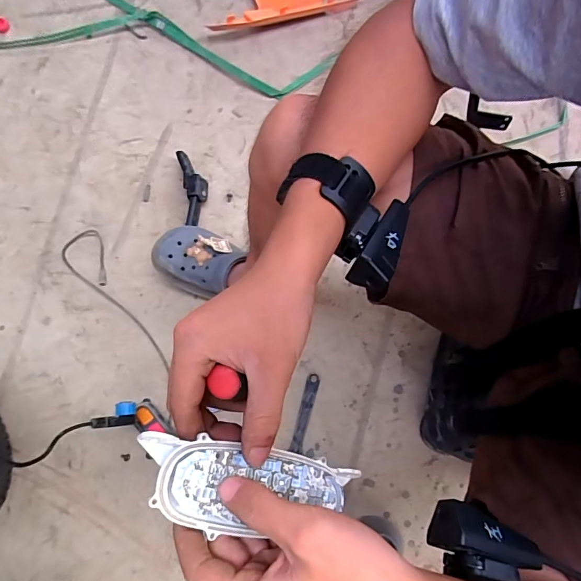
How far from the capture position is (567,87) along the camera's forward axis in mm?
281

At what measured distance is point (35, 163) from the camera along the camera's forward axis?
941 millimetres

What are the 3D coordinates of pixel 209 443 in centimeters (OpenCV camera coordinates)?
(-4.9, 9.2, 24.3)

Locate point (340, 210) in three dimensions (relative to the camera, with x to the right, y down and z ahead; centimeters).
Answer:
(3.4, -5.2, 28.8)

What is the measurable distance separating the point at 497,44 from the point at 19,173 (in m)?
0.964

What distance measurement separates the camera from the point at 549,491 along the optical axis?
341 mm

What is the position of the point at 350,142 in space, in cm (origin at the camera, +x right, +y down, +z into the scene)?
(4.0, -9.7, 29.8)

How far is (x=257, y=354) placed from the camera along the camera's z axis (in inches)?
9.53

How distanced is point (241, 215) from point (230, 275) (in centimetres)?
20.0

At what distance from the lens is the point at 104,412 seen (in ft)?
2.449

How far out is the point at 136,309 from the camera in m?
0.810

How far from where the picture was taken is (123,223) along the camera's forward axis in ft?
2.892

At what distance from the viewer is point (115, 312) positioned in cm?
80.7

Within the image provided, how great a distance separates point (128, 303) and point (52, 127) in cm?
45.6

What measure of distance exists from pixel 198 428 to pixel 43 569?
66.1 cm

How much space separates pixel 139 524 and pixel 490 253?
0.679 meters

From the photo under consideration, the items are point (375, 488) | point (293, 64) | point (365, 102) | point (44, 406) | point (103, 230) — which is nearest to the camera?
point (365, 102)

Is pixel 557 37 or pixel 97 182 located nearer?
pixel 557 37

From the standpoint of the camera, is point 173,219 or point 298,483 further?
point 173,219

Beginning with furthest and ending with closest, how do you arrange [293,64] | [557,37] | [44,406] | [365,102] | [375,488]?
[293,64], [44,406], [375,488], [365,102], [557,37]

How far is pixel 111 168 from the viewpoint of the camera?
0.928 metres

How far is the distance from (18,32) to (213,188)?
2.065ft
